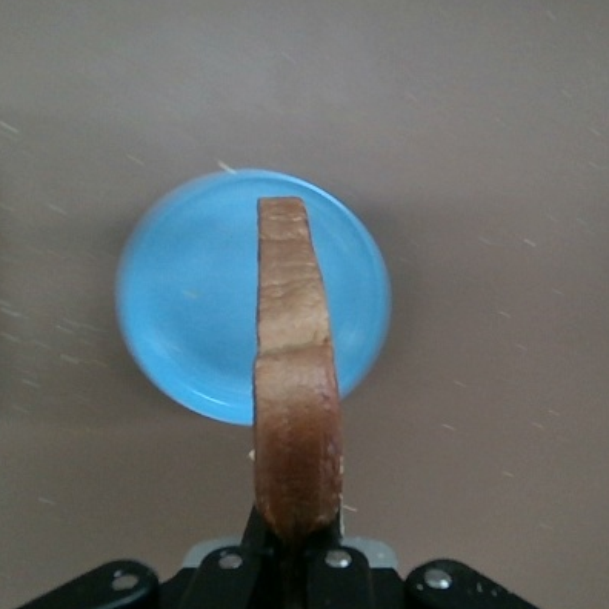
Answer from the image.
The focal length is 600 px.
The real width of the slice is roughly 1.7 cm.
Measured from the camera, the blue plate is 45.6 cm away.
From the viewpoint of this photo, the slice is 12.8 cm away.
